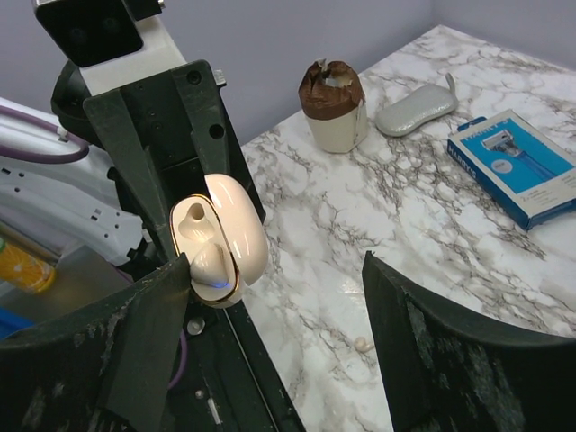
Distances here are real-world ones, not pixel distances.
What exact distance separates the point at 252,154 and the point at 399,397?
27.67 inches

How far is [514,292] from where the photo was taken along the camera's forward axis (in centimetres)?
44.7

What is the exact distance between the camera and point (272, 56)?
732 mm

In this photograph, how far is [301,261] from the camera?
572 millimetres

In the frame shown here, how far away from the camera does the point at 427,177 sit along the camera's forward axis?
59.0 cm

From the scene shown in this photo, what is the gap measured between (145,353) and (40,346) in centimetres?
4.3

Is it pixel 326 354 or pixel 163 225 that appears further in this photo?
pixel 326 354

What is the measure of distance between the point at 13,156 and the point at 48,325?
32.9 centimetres

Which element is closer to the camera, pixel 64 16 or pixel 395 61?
pixel 64 16

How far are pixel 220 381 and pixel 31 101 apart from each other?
0.551 meters

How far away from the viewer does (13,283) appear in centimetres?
68.1

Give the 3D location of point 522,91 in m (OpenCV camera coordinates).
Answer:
(0.424, -0.231, 0.638)

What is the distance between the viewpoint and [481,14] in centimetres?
73.8

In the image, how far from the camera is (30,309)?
695 millimetres

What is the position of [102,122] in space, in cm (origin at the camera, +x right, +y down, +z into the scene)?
(-10.0, -5.1, 18.6)

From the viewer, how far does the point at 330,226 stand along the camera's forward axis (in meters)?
0.593

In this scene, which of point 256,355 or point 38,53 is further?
point 38,53
